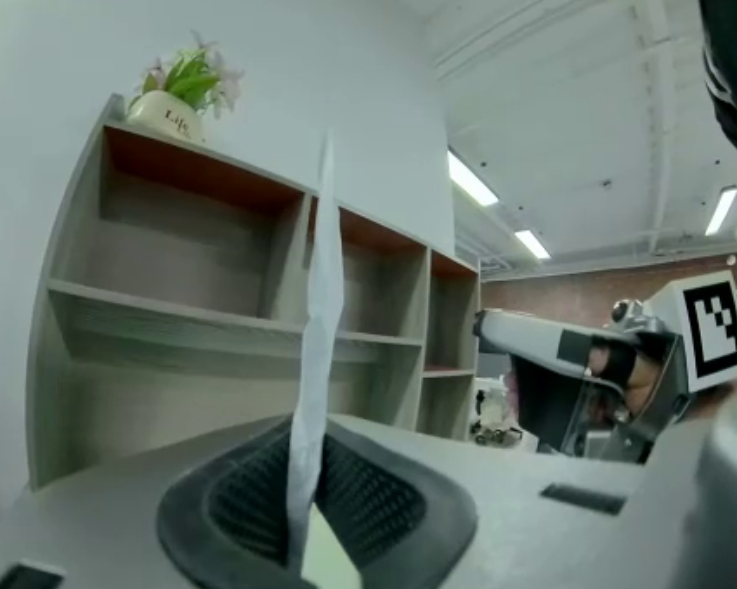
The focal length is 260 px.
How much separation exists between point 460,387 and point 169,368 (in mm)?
712

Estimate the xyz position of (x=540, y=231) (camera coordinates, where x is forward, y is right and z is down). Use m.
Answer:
(4.039, 2.833, -1.001)

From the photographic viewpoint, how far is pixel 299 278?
14.37 inches

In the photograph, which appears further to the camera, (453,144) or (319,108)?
(453,144)

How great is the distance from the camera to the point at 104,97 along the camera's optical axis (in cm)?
24.0

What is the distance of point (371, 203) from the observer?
0.66 meters

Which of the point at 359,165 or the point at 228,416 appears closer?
the point at 228,416

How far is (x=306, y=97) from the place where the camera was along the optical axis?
0.54m

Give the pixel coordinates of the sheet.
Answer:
[316, 305]

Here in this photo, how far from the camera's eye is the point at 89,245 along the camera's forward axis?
24.1 cm

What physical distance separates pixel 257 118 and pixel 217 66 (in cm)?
19.6

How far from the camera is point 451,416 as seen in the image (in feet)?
2.38

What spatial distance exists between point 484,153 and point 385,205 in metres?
2.48

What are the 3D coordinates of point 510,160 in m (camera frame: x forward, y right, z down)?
(2.561, 1.563, -1.397)

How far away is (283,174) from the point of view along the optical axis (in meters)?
0.49

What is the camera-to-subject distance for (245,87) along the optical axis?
1.419ft

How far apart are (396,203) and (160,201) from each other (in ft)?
1.92
